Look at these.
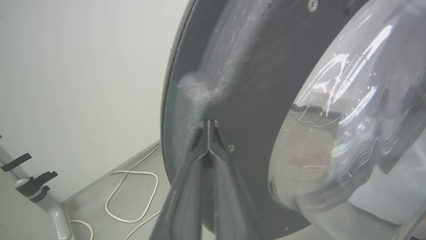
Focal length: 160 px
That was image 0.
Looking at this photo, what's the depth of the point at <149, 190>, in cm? It's about 73 centimeters away.
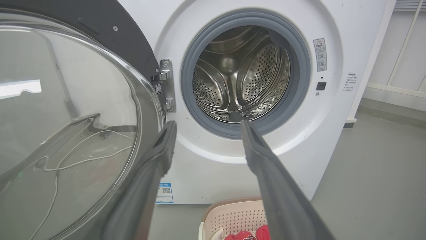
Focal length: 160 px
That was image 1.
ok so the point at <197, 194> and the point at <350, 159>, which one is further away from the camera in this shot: The point at <350, 159>, by depth.
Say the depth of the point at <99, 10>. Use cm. Estimated at 23 centimeters.
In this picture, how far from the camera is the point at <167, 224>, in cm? Maybe 58 centimeters.
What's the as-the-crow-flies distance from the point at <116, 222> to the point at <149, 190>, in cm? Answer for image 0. Roughly 16 centimeters.
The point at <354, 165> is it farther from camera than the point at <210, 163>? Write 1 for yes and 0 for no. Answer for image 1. 1
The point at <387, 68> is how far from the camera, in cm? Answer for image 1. It's 131 centimeters away.
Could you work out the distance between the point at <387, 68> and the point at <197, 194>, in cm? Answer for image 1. The distance is about 184 centimeters.
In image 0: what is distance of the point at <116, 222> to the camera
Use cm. The depth is 62 centimeters.
